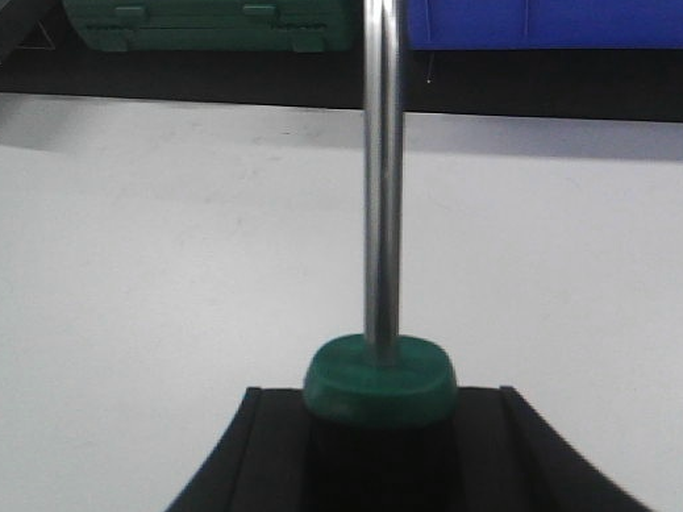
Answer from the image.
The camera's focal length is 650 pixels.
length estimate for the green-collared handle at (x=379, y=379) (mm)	22
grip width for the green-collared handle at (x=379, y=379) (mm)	12
